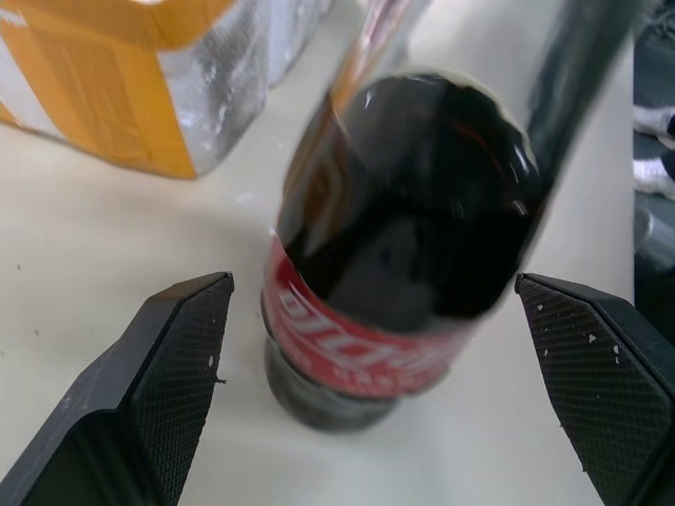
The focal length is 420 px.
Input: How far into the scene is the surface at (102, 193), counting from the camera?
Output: 18.3 cm
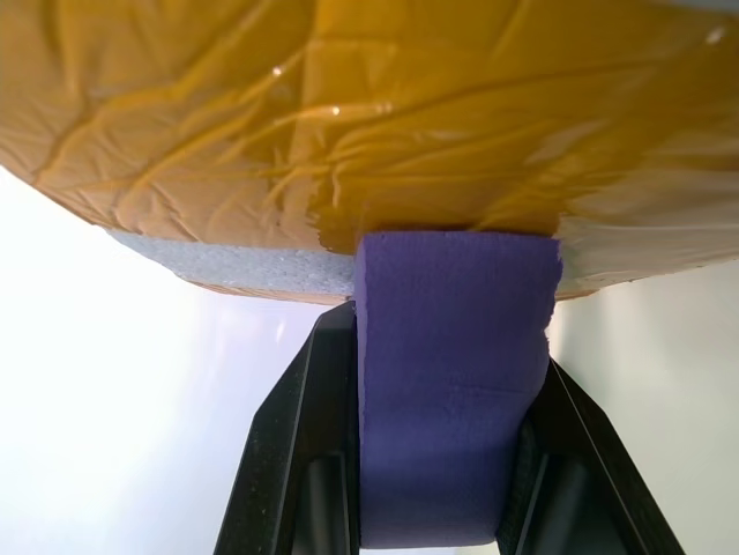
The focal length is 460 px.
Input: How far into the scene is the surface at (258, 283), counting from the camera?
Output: 9.4 cm
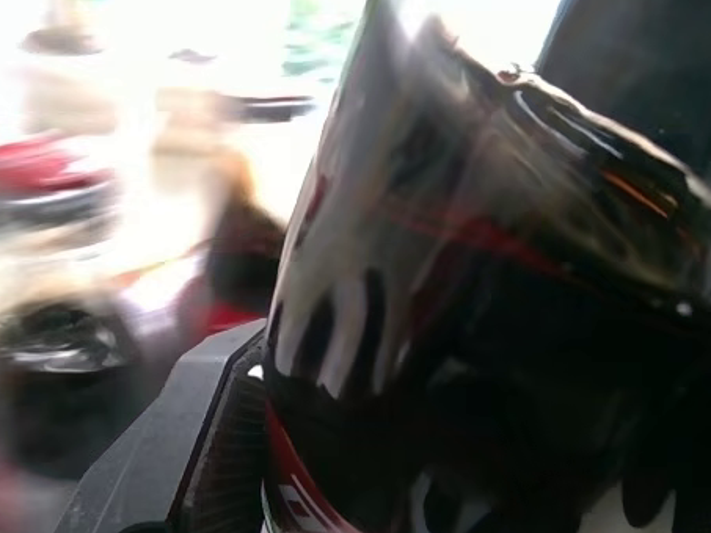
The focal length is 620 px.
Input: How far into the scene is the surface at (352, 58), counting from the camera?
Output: 6.8 cm
